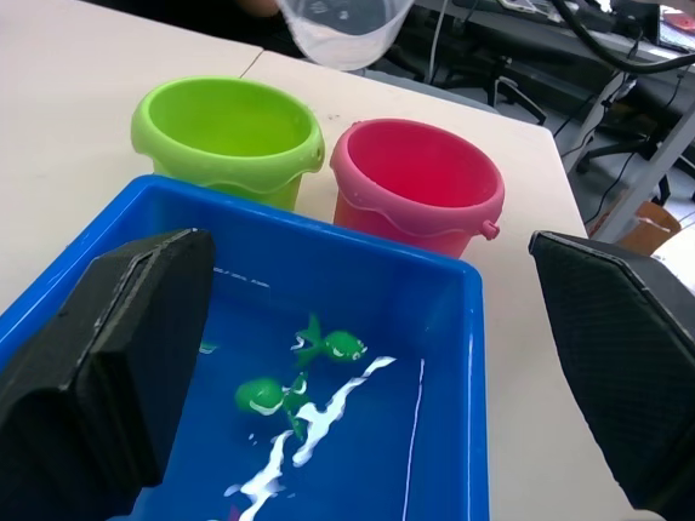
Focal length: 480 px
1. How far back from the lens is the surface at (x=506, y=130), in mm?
approximately 620mm
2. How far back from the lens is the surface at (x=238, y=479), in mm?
approximately 209mm
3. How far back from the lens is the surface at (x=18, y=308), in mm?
approximately 181mm
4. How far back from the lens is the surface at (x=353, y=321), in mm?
approximately 275mm
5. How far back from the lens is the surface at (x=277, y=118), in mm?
approximately 342mm
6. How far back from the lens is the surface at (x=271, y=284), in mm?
approximately 271mm
